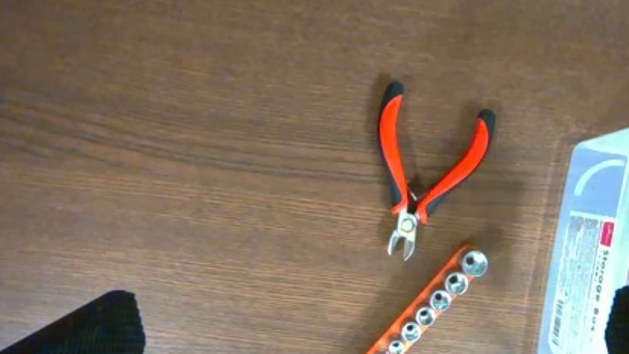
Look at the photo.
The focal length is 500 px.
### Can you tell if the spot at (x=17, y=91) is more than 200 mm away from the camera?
yes

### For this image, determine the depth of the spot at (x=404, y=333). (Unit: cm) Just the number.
31.0

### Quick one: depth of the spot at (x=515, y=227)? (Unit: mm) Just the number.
314

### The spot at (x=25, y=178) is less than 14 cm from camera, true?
no

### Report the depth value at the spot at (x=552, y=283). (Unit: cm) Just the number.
31.1

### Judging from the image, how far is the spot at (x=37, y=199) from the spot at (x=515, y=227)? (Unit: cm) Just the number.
30.7

